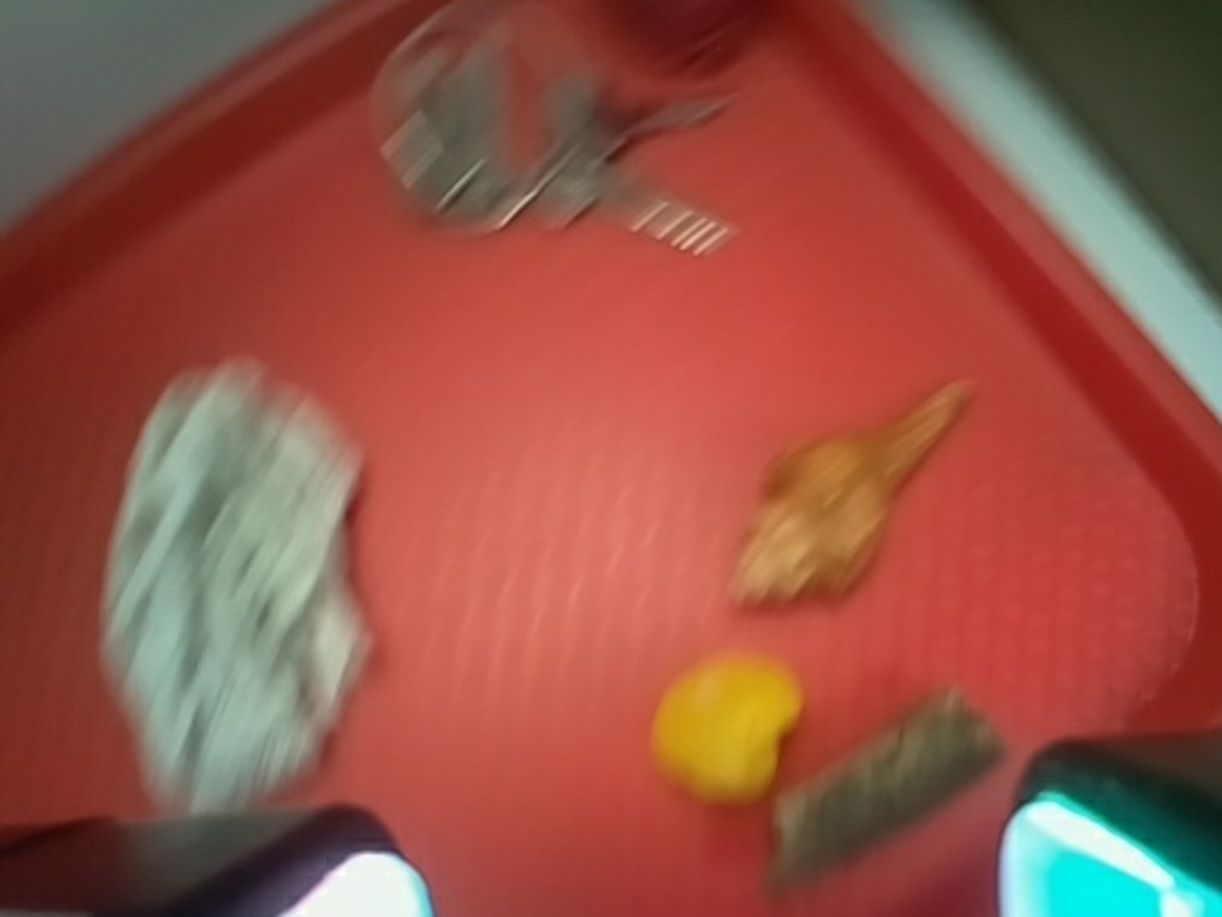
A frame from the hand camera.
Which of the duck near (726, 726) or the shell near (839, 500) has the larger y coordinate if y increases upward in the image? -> the shell
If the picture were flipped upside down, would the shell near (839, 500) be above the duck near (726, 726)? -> no
